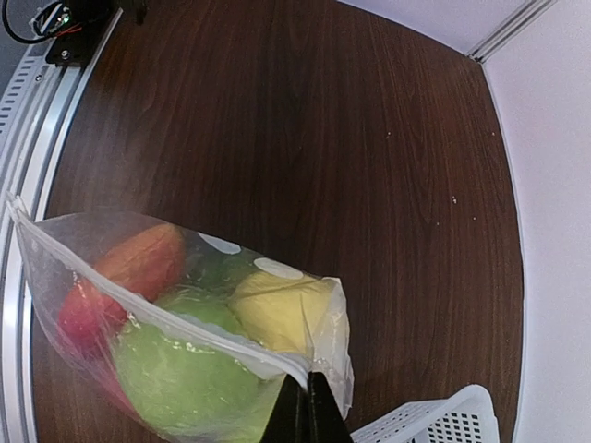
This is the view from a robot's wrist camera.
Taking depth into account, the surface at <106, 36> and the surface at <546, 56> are 0.774 meters apart.
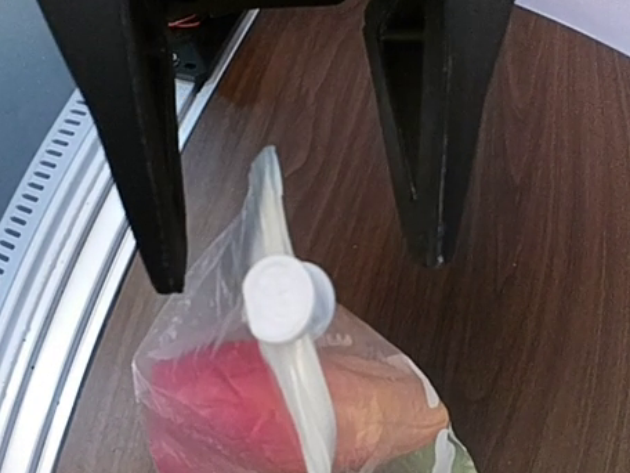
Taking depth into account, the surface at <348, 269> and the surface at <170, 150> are 0.254 meters apart.
